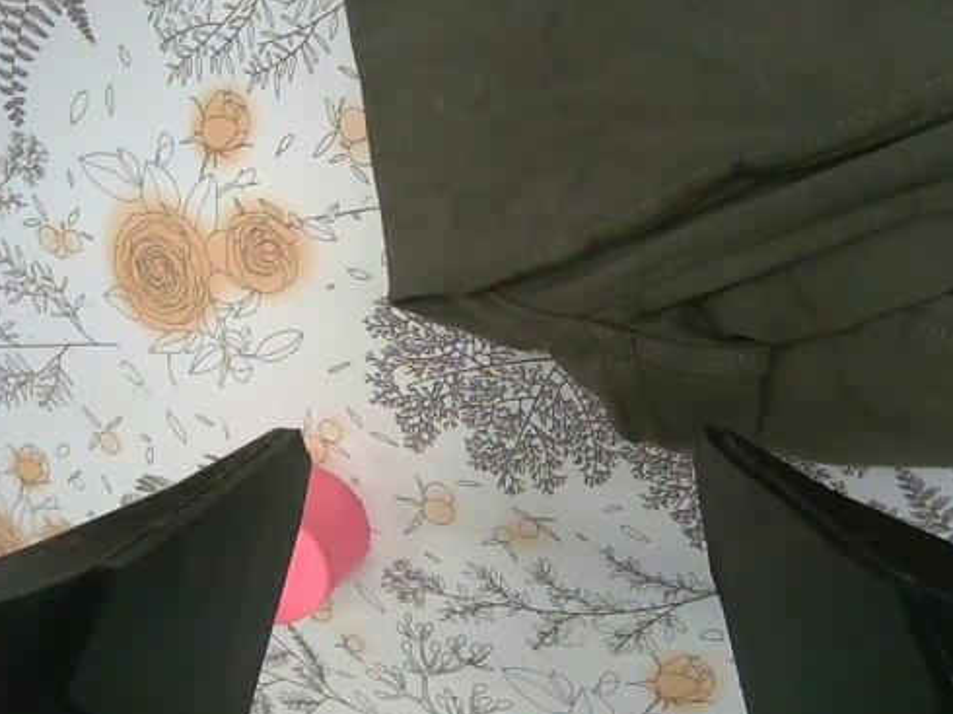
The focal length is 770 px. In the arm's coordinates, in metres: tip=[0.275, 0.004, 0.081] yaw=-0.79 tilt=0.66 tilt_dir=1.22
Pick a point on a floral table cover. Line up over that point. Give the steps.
Floral table cover: pixel (137, 271)
Going straight down, the gripper lands at: (565, 368)
Offset right in the picture ≈ -0.154 m
Offset up in the picture ≈ 0.013 m
Picture right, in the arm's axes = (cos(yaw), sin(yaw)) = (cos(-0.79), sin(-0.79)) = (0.704, -0.710)
Picture up, in the arm's axes = (-sin(yaw), cos(yaw)) = (0.710, 0.704)
Move = offset right · picture right + offset up · picture up = -0.154 · (0.704, -0.710) + 0.013 · (0.710, 0.704) = (-0.099, 0.118) m
New position = tip + move = (0.275, 0.004) + (-0.099, 0.118) = (0.176, 0.122) m
Distance to move = √((-0.099)² + 0.118²) = 0.154 m
Lined up already (within 0.02 m)? 0.154 ≥ 0.02, so no
